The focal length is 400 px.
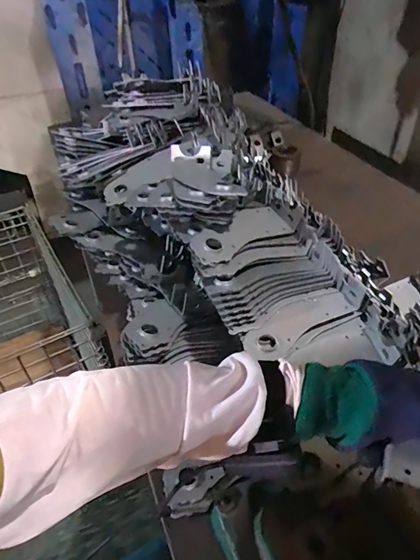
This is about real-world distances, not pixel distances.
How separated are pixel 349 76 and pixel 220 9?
2.937 feet

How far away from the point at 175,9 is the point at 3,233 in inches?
36.94

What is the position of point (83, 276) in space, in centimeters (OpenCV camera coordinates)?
(-59.6, -1.5, 186.7)

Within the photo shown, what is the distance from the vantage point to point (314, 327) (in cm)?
50.9

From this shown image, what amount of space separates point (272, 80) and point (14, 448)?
1.68 meters

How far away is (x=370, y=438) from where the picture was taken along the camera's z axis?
12.05 inches

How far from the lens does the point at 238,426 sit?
1.022 feet

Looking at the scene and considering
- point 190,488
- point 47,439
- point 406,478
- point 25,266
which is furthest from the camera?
point 25,266

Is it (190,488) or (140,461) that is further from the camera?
(190,488)

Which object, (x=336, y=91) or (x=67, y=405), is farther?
(x=336, y=91)

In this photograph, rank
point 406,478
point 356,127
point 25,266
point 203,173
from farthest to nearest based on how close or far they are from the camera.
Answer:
1. point 356,127
2. point 25,266
3. point 203,173
4. point 406,478

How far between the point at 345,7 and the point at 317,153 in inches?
32.86

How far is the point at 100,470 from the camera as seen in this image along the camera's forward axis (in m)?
0.30

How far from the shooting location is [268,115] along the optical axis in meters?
1.54

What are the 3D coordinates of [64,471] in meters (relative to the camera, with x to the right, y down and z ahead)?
(-0.108, 0.142, 0.293)

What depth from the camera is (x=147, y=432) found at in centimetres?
29.2

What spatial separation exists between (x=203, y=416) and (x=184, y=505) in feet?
0.68

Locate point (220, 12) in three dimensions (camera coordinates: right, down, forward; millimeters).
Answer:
(24, -644, 950)

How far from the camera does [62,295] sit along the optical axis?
1268 millimetres

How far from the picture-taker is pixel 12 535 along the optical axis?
280 mm

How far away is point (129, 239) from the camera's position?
2.206ft

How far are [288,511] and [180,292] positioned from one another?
0.29 meters

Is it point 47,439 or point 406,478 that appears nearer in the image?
point 47,439
